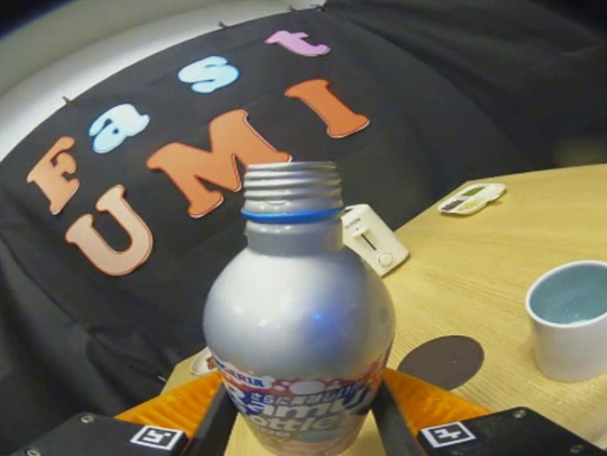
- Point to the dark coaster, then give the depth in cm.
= [441, 360], 22 cm
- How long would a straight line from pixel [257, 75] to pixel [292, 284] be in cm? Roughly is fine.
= 76
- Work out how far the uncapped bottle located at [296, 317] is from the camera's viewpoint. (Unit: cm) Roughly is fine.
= 7
